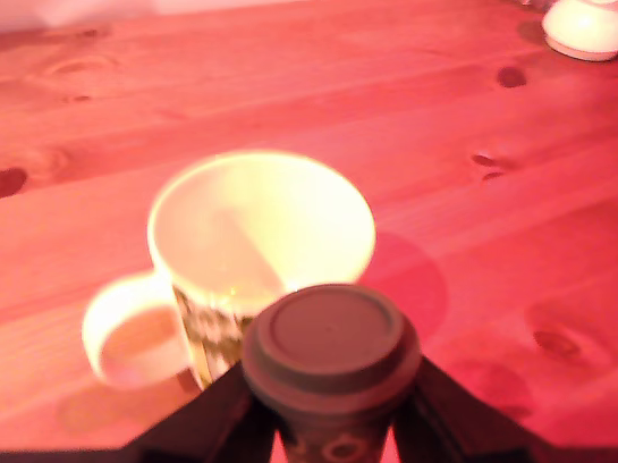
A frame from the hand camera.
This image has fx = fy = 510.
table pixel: (532, 219)
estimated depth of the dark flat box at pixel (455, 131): no dark flat box visible
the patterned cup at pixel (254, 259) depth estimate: 25 centimetres
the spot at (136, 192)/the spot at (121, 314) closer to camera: the spot at (121, 314)
